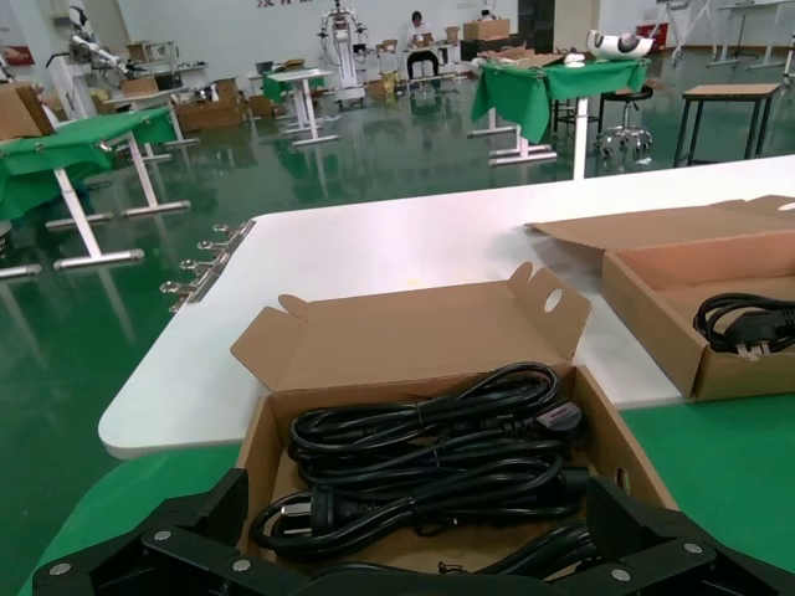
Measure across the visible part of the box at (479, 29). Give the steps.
Physical size: about 49.5 cm
Opposite edges: (463, 29), (509, 29)
Apparent size = 509 - 463 = 46 px
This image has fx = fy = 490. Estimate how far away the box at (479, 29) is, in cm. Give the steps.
Depth = focal length * physical size / apparent size = 490 * 49.5 / 46 = 527.3 cm
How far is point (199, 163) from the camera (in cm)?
554.3
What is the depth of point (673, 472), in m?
0.331
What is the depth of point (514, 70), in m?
3.184
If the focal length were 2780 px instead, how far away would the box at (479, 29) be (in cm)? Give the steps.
Depth = focal length * physical size / apparent size = 2780 * 49.5 / 46 = 2991.5 cm
